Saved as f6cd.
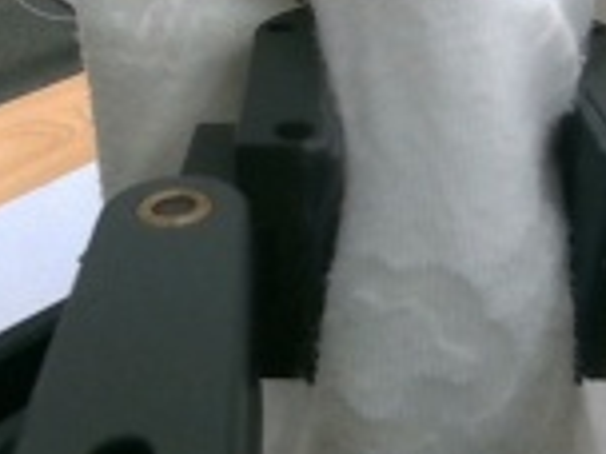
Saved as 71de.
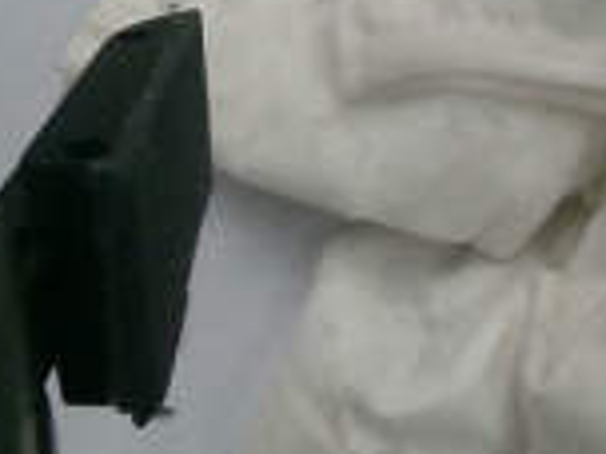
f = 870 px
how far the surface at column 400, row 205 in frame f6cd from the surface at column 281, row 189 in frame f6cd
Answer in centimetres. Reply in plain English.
Estimated: 1.2 centimeters.

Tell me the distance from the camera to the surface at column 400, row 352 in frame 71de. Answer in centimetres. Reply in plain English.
Roughly 19.6 centimeters.

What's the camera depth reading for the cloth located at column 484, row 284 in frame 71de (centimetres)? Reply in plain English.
Close to 20.4 centimeters.

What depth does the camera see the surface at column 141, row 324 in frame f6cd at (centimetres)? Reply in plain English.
6.5 centimeters from the camera.

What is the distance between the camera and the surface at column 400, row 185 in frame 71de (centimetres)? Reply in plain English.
Maybe 18.4 centimeters.

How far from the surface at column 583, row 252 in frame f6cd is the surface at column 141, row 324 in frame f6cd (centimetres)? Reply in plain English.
approx 4.6 centimeters

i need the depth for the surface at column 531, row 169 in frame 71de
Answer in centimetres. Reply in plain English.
About 18.0 centimeters.

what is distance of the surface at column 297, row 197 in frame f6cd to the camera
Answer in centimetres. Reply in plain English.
It's roughly 8.3 centimeters from the lens.

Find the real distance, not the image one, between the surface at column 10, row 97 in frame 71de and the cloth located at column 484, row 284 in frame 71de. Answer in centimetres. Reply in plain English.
Close to 12.4 centimeters.

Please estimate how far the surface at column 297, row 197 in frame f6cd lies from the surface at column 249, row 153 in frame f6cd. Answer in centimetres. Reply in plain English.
Just about 0.6 centimeters.

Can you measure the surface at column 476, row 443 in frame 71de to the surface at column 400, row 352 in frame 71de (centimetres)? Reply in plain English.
2.6 centimeters or so.

